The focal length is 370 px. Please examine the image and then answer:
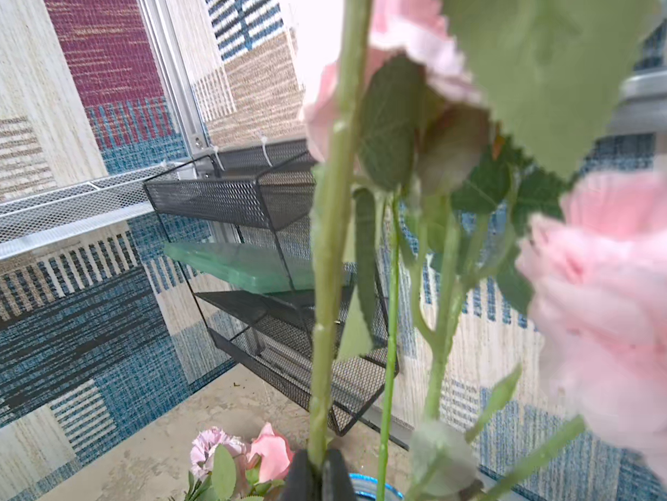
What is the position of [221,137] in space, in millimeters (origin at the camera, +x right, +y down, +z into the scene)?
(-198, -183, 642)

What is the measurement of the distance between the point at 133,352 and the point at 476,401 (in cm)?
58.5

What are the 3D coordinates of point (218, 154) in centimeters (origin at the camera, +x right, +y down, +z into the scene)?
(-18.7, -14.4, 59.5)

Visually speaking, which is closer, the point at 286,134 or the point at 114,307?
the point at 286,134

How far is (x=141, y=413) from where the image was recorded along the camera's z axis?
26.68 inches

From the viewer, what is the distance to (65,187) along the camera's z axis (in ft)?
1.861

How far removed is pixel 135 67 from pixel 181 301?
0.395 m

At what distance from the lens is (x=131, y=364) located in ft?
2.152

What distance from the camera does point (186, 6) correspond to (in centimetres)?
56.7

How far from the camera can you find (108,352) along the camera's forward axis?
2.058ft

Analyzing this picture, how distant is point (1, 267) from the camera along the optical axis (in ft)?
1.707

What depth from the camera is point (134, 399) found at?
26.19 inches

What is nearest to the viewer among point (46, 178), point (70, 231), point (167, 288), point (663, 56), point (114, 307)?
point (663, 56)

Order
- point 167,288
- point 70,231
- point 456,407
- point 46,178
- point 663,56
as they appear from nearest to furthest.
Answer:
point 663,56, point 456,407, point 70,231, point 46,178, point 167,288

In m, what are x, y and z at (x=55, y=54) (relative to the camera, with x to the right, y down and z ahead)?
(-0.419, -0.273, 0.542)

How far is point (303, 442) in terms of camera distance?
531 mm

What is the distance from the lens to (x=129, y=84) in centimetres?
61.5

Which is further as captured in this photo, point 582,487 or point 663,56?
point 582,487

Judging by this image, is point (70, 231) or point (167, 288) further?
point (167, 288)

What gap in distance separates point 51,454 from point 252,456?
43.3cm

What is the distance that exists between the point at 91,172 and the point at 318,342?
25.98 inches

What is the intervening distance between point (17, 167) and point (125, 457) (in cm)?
45.1

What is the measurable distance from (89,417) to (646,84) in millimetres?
814
